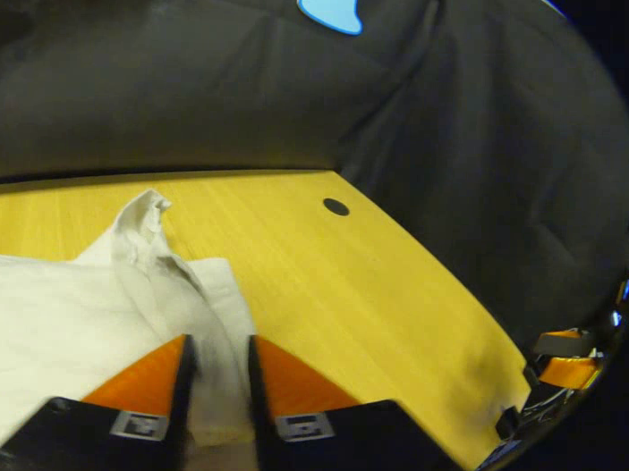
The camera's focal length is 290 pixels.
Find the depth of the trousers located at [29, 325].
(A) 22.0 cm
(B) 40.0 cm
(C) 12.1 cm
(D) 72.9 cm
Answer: C
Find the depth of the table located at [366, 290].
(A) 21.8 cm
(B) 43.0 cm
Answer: B
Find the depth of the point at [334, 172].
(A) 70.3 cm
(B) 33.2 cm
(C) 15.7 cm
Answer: A
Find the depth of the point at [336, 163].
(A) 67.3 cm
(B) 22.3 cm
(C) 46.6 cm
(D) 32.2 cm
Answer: A
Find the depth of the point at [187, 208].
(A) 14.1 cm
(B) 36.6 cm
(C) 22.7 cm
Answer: B
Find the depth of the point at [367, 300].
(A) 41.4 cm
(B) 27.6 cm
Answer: A
